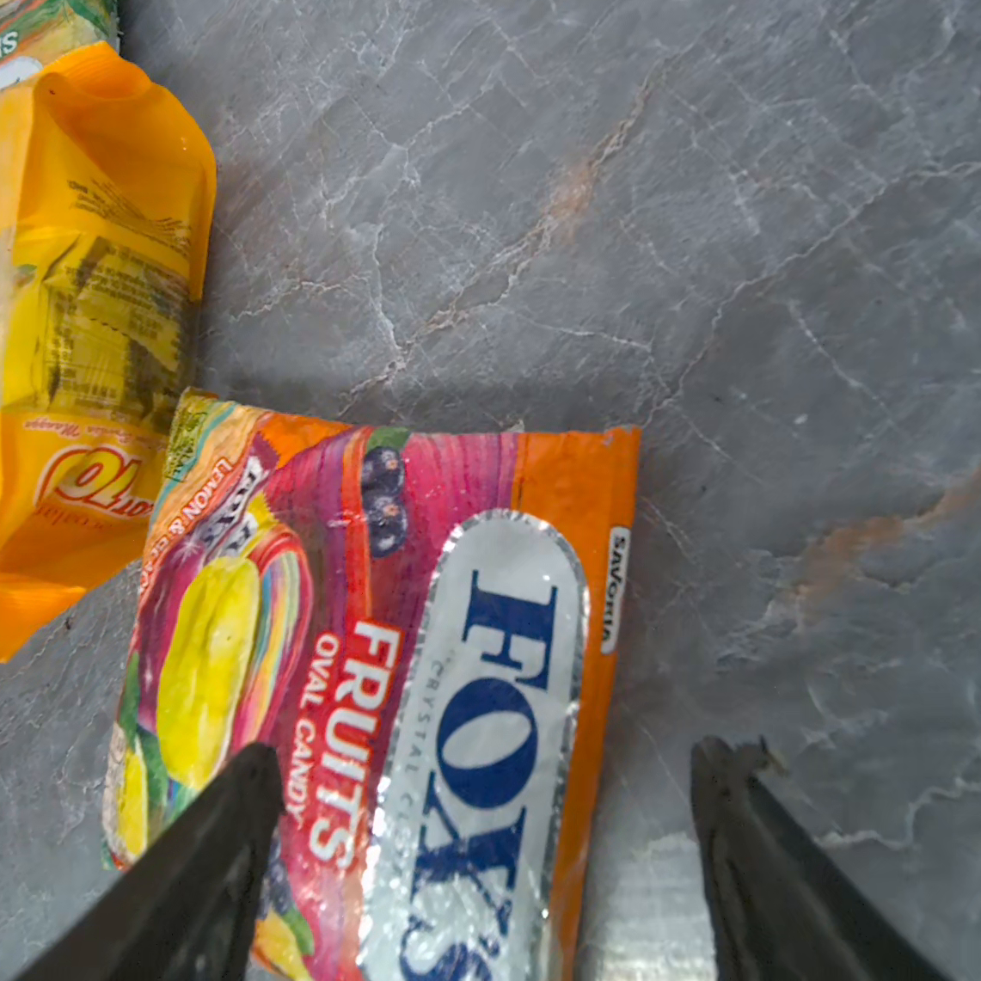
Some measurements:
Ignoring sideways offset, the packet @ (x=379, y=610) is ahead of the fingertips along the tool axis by 1.3in.
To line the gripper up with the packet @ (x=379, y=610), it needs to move 0.7in to the left.
